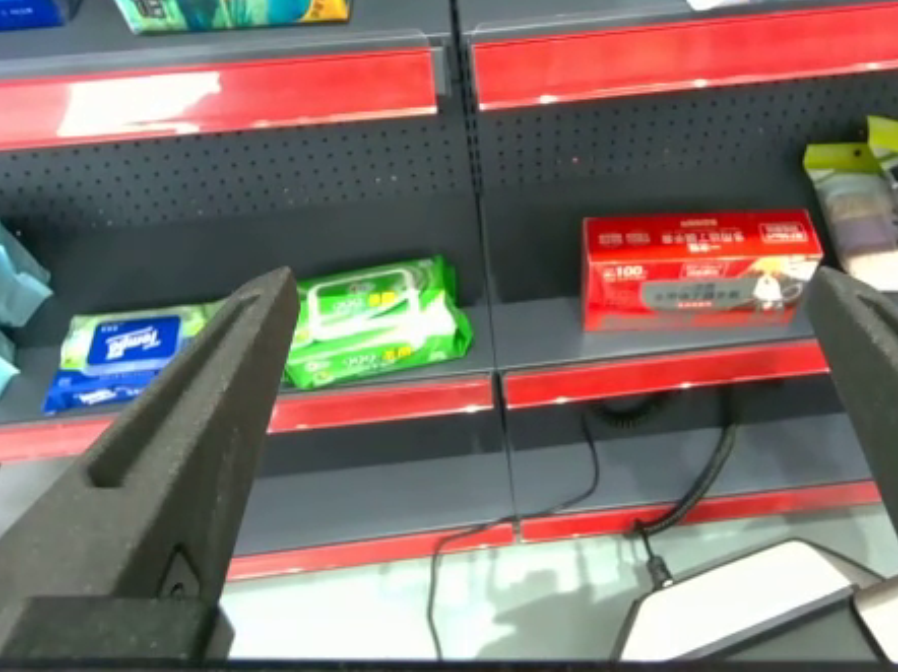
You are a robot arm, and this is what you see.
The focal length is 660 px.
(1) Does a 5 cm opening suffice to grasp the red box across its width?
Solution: Nope
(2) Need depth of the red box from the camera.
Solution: 59.7 cm
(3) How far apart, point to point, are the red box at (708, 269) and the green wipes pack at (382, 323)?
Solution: 30.0 cm
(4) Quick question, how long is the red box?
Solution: 21.1 cm
